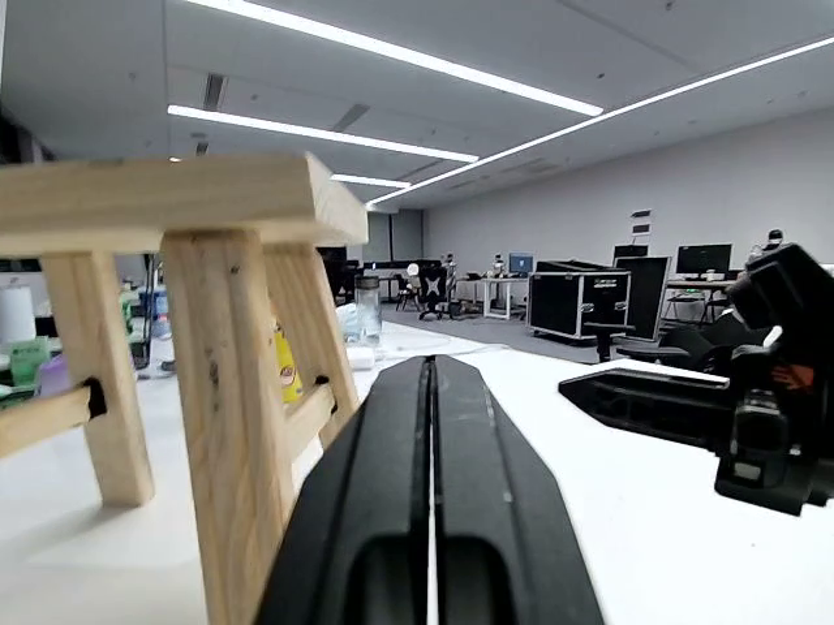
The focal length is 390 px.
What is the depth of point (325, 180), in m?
0.145
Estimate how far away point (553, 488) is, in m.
0.061
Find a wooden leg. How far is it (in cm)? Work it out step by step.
Position in the image: (227, 361)
Endpoints: (186, 431), (284, 419)
Span in pixels = √((284 - 186)² + (431 - 419)²) = 99 px
Physical span ≈ 3.8 cm
Depth = focal length · physical span / span in pixels = 390 · 3.8 / 99 = 15.0 cm
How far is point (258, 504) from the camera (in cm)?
15.1
